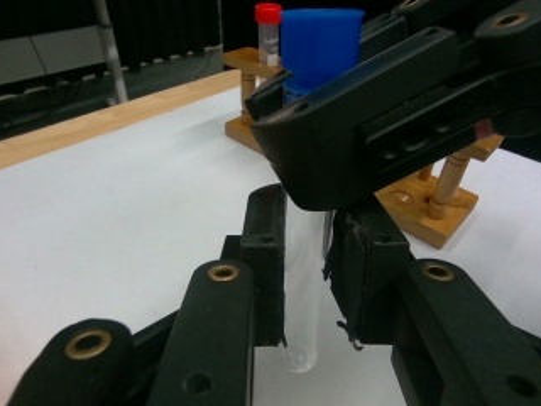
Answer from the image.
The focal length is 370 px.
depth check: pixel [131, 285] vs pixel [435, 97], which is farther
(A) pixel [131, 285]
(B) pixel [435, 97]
A
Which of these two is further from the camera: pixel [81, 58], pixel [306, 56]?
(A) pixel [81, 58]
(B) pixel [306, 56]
A
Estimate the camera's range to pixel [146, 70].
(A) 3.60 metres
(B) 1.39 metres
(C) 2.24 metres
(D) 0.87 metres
C
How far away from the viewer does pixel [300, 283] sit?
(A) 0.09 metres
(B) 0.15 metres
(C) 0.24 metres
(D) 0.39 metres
A
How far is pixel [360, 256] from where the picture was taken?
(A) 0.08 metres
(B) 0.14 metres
A
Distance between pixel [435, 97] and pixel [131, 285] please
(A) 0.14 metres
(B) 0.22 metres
B
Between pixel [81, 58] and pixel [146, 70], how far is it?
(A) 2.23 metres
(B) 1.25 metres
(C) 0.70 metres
C
